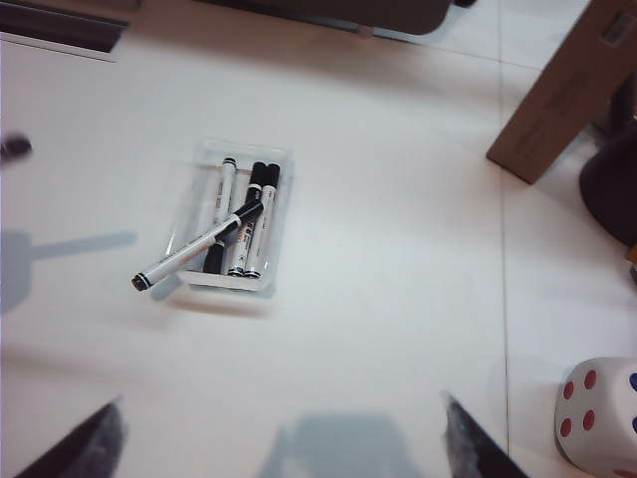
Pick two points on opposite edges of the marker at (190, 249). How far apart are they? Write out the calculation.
Physical size ≈ 14.6 cm
Opposite edges: (134, 286), (262, 203)
Size in pixels = sqrt((262 - 134)^2 + (286 - 203)^2) = 153 px
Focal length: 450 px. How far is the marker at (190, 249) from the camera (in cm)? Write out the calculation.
Distance = focal length * physical size / size in pixels = 450 * 14.6 / 153 = 42.9 cm
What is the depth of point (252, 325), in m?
0.42
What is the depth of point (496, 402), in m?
0.41
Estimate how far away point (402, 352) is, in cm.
42.5
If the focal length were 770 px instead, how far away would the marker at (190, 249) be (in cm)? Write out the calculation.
Distance = focal length * physical size / size in pixels = 770 * 14.6 / 153 = 73.5 cm
